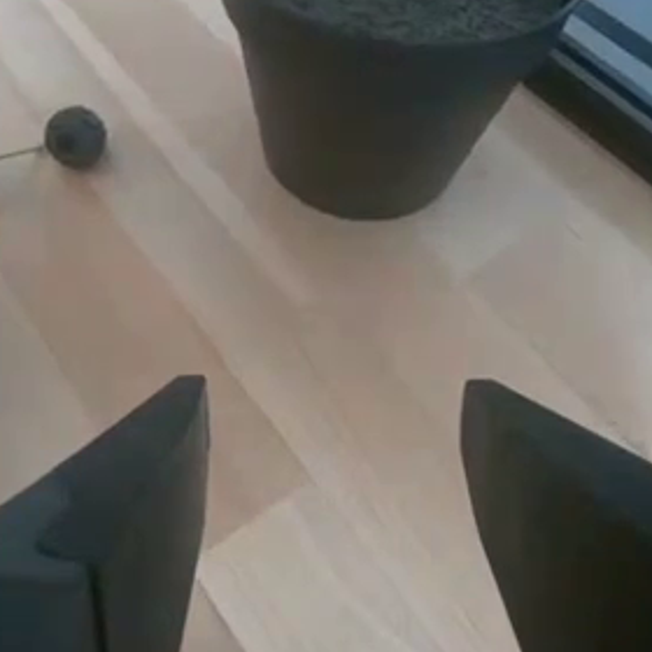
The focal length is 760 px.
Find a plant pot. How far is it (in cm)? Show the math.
Pixel: (373, 101)
Opposite edges: (243, 54), (548, 54)
Size in the image = 548 - 243 = 305 px
Physical size ≈ 10.0 cm
Distance from the camera = focal length × physical size / size in the image = 760 × 10.0 / 305 = 24.9 cm
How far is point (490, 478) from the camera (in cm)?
9.4
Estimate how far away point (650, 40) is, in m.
1.544
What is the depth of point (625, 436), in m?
0.255
